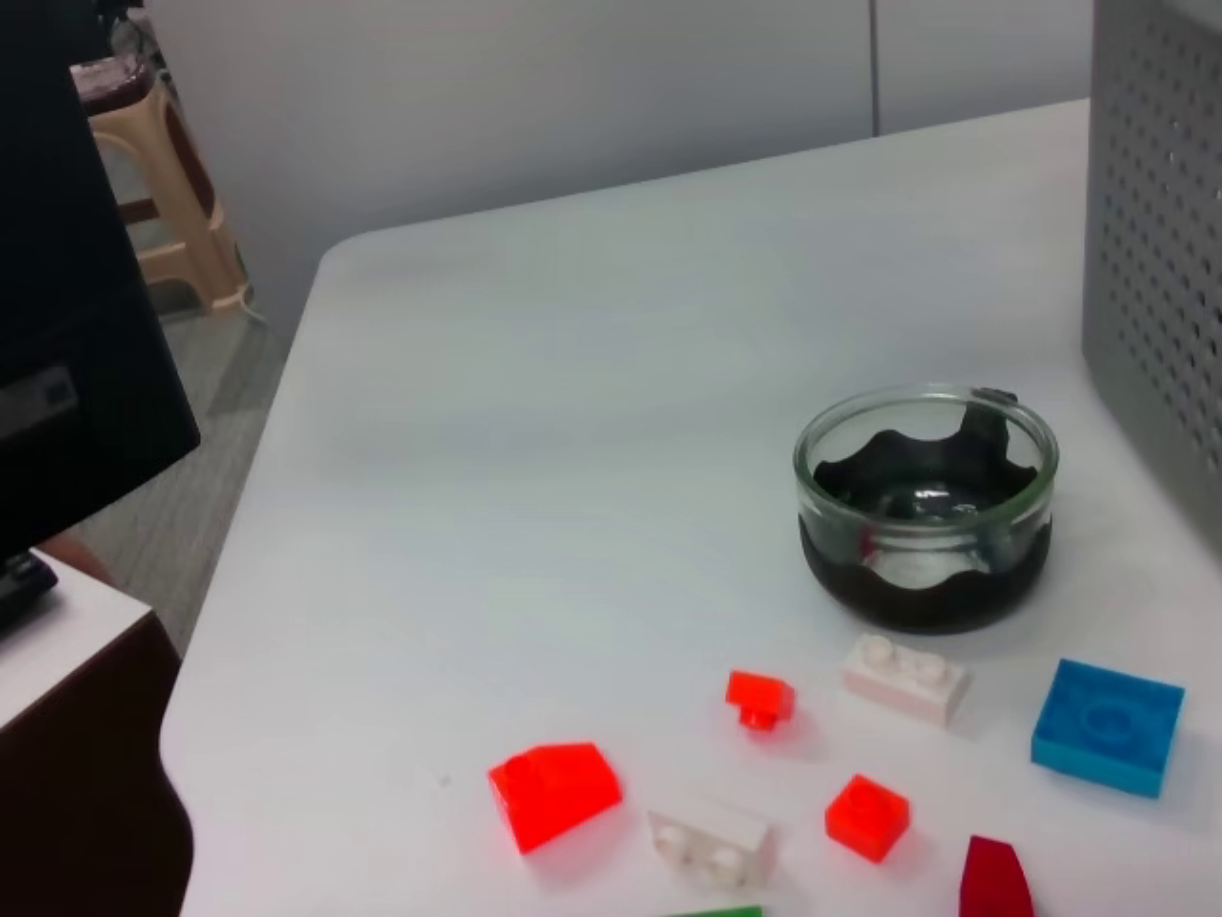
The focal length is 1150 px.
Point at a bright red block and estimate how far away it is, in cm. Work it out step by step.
Location: (548, 788)
Edge pixels: (505, 813), (604, 758)
Apparent size = √((604 - 505)² + (813 - 758)²) = 113 px
Real size ≈ 3.2 cm
Depth = focal length × real size / apparent size = 1150 × 3.2 / 113 = 32.6 cm
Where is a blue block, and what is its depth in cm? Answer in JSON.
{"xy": [1104, 730], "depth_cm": 29.9}
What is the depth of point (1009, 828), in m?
0.293
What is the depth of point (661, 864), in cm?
30.1
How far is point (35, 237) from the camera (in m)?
0.586
